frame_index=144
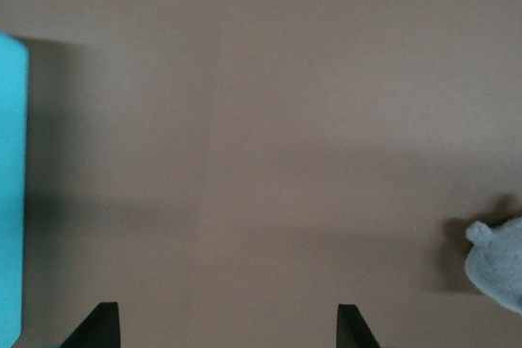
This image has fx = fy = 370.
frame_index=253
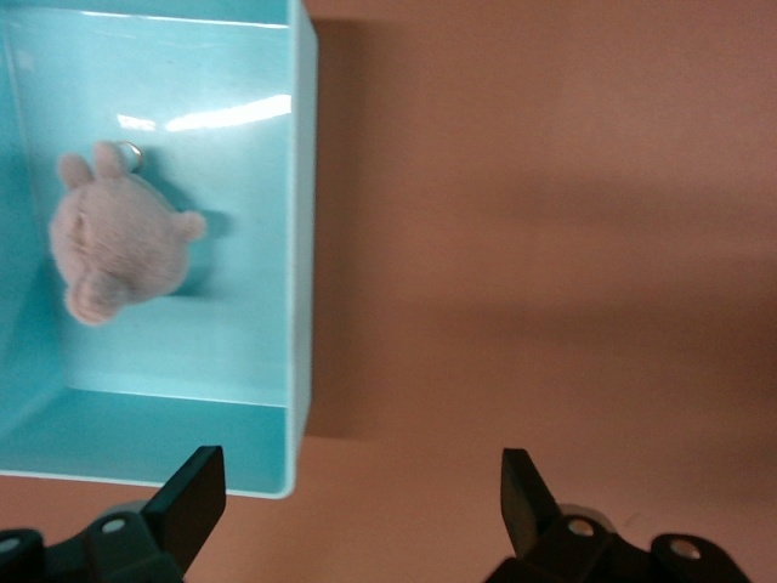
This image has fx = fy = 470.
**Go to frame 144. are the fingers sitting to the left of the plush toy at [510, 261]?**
yes

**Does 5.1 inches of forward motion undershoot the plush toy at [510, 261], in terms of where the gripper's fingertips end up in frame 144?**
yes

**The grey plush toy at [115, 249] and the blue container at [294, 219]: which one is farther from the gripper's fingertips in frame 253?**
grey plush toy

